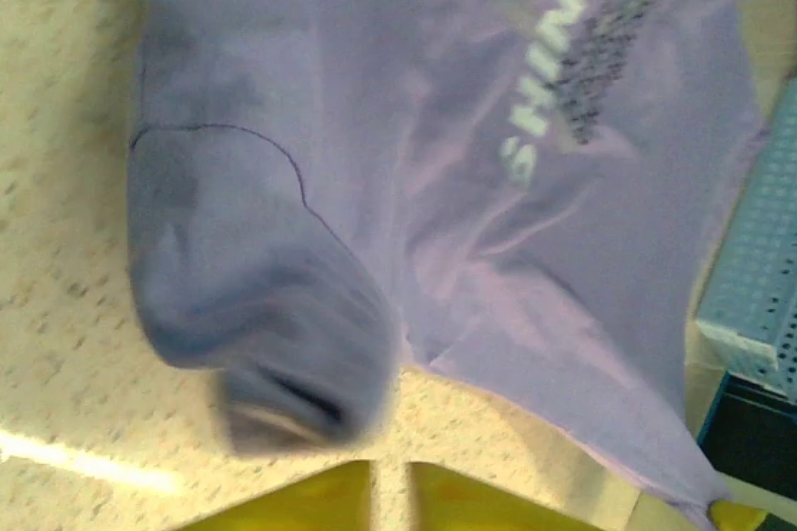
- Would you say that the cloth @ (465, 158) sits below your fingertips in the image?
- no
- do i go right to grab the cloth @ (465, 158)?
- yes
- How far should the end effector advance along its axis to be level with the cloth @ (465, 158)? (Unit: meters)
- about 0.219 m
